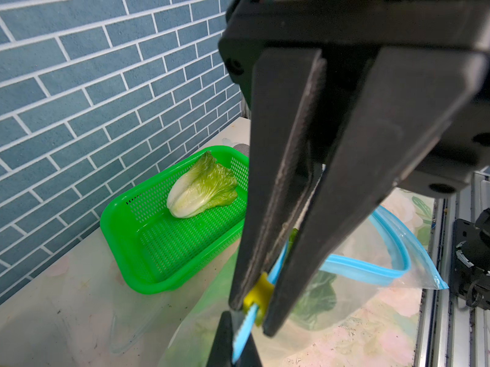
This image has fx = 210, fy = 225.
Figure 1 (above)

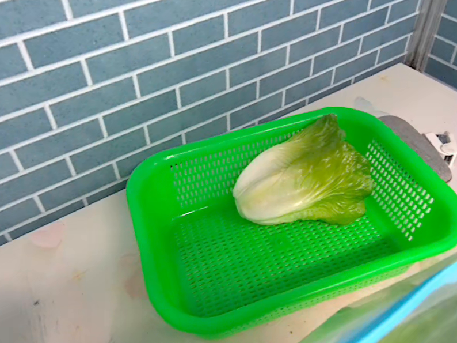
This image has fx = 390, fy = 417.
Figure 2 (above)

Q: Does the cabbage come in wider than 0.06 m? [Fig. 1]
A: yes
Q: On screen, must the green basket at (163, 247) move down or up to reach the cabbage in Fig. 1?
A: up
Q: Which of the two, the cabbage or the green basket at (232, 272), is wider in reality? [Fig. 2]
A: the green basket
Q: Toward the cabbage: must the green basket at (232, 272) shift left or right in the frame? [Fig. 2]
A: right
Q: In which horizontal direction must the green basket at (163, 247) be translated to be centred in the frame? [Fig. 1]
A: right
